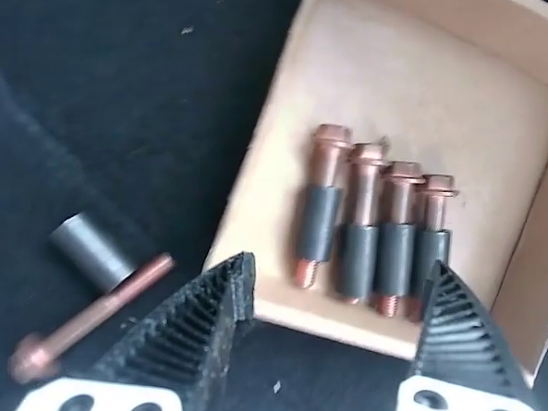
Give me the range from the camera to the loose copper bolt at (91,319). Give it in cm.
The camera is 19.4 cm from the loose copper bolt at (91,319).
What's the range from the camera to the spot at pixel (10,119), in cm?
The depth is 19.2 cm.
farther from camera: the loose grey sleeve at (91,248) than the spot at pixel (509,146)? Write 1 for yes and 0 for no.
0
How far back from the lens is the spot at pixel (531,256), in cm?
Roughly 22.2 cm from the viewpoint.
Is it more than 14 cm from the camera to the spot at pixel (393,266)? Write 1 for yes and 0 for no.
1
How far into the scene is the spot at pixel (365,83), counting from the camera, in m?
The camera is 0.217 m from the spot at pixel (365,83).
